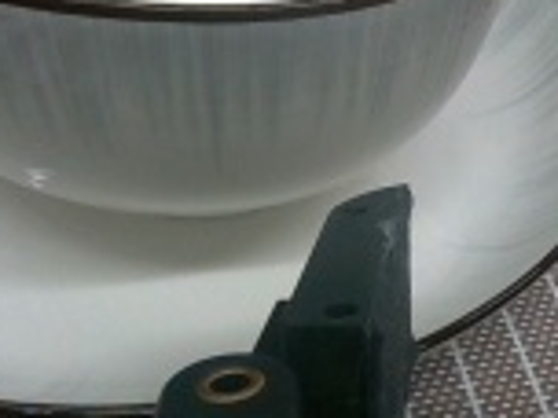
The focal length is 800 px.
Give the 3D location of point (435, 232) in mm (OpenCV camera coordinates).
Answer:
(32, 5, 161)

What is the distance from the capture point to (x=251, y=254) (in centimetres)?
15.9

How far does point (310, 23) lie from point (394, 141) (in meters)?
0.036

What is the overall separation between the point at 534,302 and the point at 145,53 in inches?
3.79

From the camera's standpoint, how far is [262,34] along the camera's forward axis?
0.099 meters

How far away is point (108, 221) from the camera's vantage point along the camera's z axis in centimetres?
16.6

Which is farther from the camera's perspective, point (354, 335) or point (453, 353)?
point (453, 353)

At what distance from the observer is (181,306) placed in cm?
14.9

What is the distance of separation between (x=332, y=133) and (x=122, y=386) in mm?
52

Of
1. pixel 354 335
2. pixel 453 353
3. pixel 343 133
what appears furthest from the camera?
pixel 453 353

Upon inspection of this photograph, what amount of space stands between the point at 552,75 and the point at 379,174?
0.155 ft

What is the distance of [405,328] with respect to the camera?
9.1cm

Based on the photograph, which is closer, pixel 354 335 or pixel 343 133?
pixel 354 335

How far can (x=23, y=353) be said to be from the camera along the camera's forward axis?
13.9cm

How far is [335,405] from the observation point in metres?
0.074

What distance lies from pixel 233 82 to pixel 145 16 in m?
0.013

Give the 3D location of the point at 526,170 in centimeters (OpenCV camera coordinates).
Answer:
(5.3, -0.8, 16.6)

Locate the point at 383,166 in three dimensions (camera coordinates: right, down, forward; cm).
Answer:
(2.4, -0.9, 17.7)

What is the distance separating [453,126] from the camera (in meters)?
0.185

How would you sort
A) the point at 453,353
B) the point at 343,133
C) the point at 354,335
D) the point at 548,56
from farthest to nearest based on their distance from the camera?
the point at 548,56
the point at 453,353
the point at 343,133
the point at 354,335

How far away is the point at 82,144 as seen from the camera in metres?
0.114

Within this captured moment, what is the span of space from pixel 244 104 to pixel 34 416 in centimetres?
4.7
